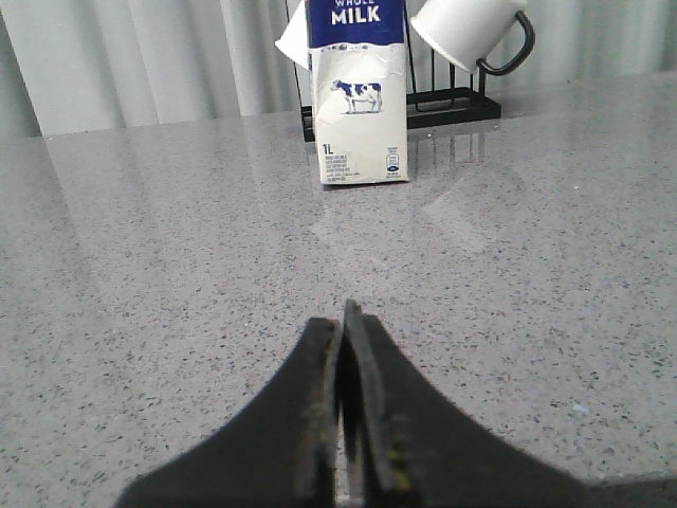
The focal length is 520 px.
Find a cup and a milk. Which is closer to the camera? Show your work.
Cup: at (461, 29), depth ≈ 52.2 cm
Milk: at (355, 36), depth ≈ 38.2 cm
Compare the depths: 38.2 < 52.2
Closer to the camera: milk
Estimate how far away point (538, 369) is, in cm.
21.7
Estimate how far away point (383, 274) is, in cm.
29.9
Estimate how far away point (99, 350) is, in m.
0.260
